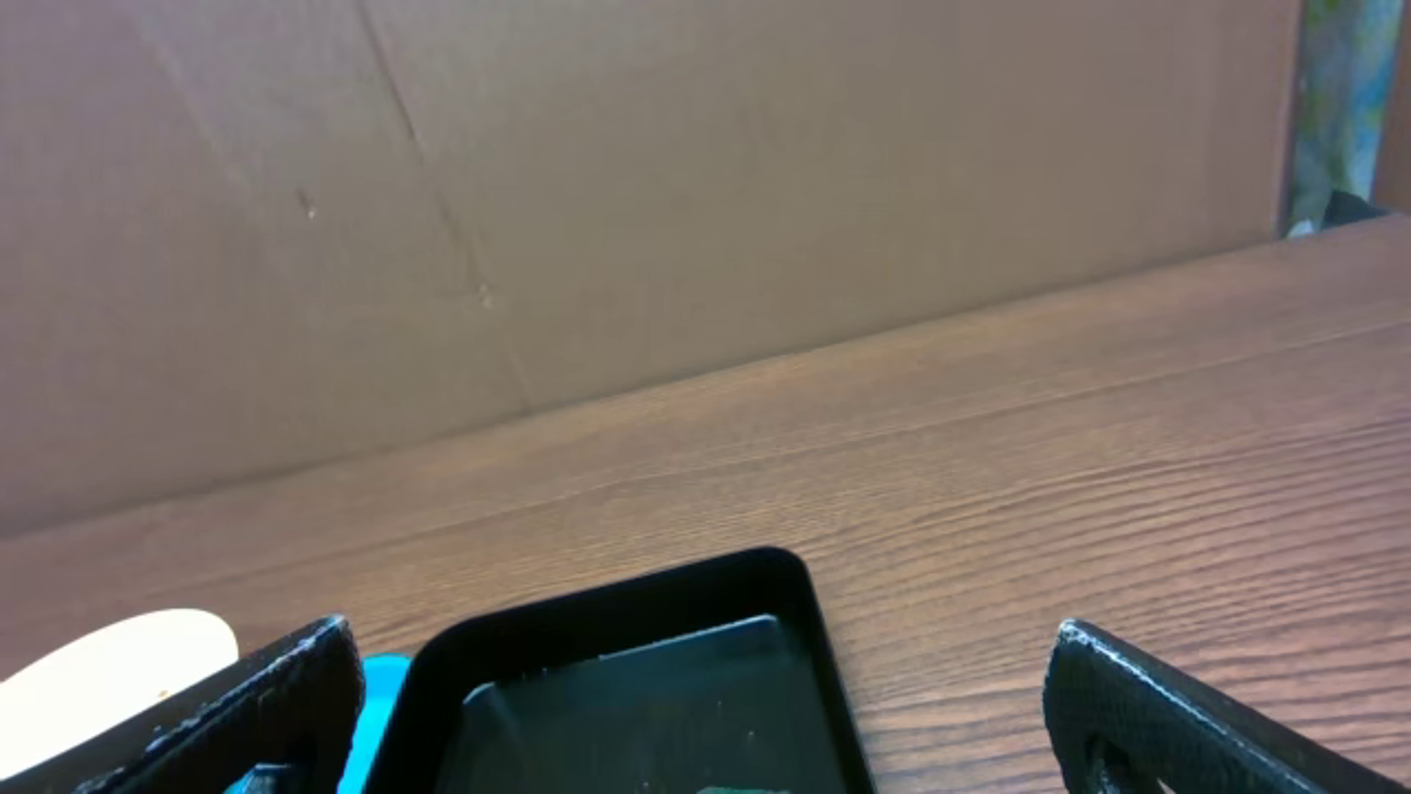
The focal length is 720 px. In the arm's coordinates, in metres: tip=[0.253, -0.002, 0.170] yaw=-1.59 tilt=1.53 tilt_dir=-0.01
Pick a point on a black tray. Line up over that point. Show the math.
Black tray: pixel (649, 684)
Spot straight below the gripper: below the image
Error right in the image ≈ -0.069 m
Error up in the image ≈ 0.164 m
Image right, in the arm's axes = (cos(yaw), sin(yaw)) = (cos(-1.59), sin(-1.59)) = (-0.019, -1.000)
Image up, in the arm's axes = (-sin(yaw), cos(yaw)) = (1.000, -0.019)
Move = error right * image right + error up * image up = -0.069 * (-0.019, -1.000) + 0.164 * (1.000, -0.019) = (0.165, 0.066) m
Target = tip + move = (0.253, -0.002) + (0.165, 0.066) = (0.418, 0.064) m
Length of the move = sqrt(0.165^2 + 0.066^2) = 0.178 m
Lined up before the move (within 0.02 m)? 0.178 >= 0.02, so no
